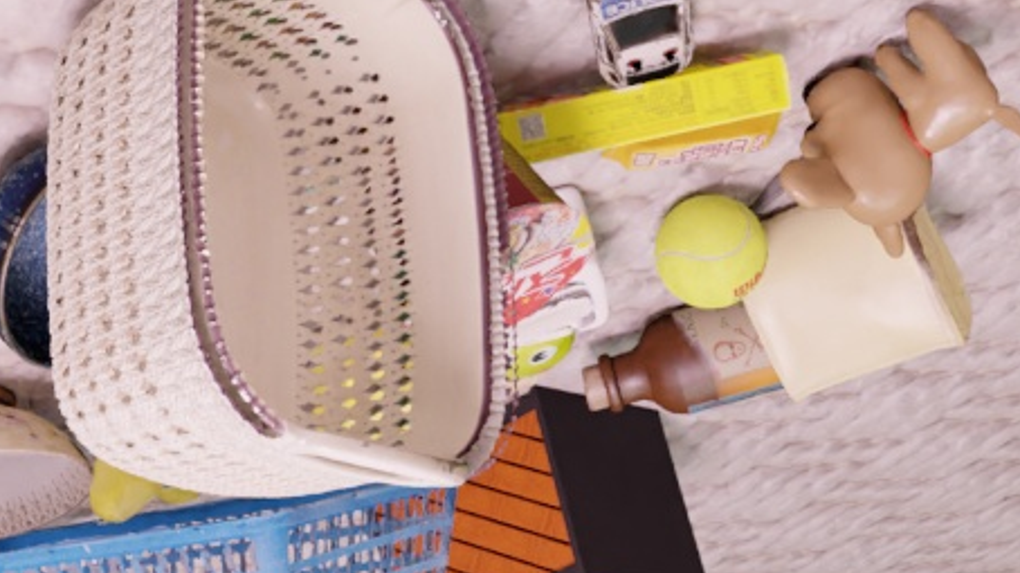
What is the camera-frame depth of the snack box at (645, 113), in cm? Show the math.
Edges: (508, 148), (794, 92)
True span across the line of sight ≈ 14.6 cm
Apparent span = sqrt((794 - 508)^2 + (148 - 92)^2) = 291 px
Focal length ≈ 2060 px
Depth = focal length * true span / apparent span = 2060 * 14.6 / 291 = 103.4 cm
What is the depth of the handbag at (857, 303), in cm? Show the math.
Edges: (749, 320), (948, 251)
True span across the line of sight ≈ 12.6 cm
Apparent span = sqrt((948 - 749)^2 + (320 - 251)^2) = 211 px
Depth = focal length * true span / apparent span = 2060 * 12.6 / 211 = 123.0 cm
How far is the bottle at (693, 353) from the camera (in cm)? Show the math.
Edges: (584, 384), (762, 341)
True span across the line of sight ≈ 11.8 cm
Apparent span = sqrt((762 - 584)^2 + (384 - 341)^2) = 183 px
Depth = focal length * true span / apparent span = 2060 * 11.8 / 183 = 132.8 cm
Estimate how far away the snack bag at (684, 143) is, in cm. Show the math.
Edges: (605, 158), (780, 119)
True span across the line of sight ≈ 9.6 cm
Apparent span = sqrt((780 - 605)^2 + (158 - 119)^2) = 179 px
Depth = focal length * true span / apparent span = 2060 * 9.6 / 179 = 110.5 cm
